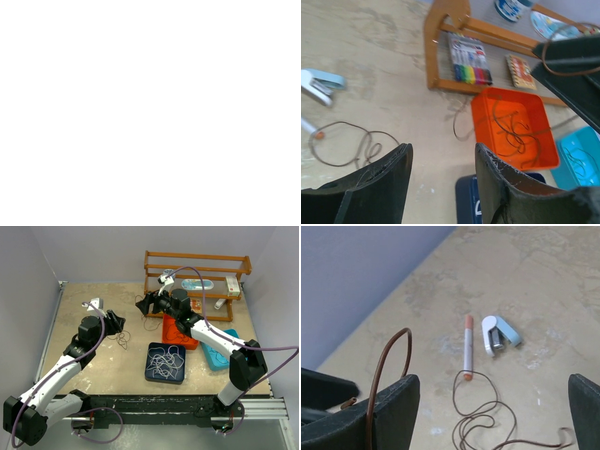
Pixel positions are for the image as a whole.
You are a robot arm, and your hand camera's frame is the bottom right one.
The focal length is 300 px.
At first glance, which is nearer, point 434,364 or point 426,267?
point 434,364

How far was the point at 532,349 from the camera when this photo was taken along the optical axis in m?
0.438

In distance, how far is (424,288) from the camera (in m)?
0.637

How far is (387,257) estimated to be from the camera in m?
0.692

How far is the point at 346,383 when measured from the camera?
251 mm

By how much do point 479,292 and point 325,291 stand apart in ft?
1.048

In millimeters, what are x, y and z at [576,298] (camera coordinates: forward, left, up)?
(448, -201, 64)

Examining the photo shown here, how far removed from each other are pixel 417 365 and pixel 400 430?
1.352 feet

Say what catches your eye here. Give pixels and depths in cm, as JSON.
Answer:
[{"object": "pen", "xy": [467, 345], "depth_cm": 49.1}, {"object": "pale blue stapler", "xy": [499, 333], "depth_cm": 46.6}]

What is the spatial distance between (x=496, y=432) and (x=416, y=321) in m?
0.284

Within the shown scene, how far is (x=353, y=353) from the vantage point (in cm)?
63.4

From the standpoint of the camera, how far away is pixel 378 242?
0.664 metres

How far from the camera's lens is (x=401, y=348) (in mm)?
575

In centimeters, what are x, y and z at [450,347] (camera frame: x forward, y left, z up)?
(51.9, -0.2, -1.7)

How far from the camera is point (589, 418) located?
0.353 feet

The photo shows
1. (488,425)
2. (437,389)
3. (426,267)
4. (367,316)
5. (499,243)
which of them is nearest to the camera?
(488,425)

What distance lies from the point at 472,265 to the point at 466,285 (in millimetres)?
50

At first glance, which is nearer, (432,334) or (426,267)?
(432,334)
